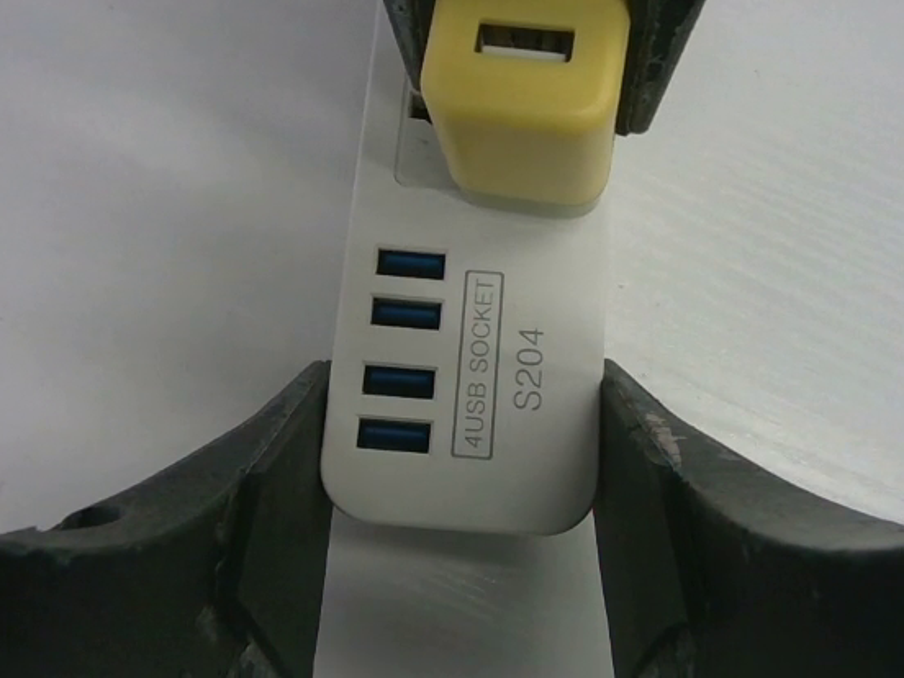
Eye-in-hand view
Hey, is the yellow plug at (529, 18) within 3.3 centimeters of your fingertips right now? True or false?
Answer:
False.
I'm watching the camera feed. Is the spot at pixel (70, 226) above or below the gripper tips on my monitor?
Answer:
Above.
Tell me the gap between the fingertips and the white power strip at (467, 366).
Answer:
2.4 centimeters.
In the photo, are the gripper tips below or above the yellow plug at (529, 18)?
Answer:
Below.
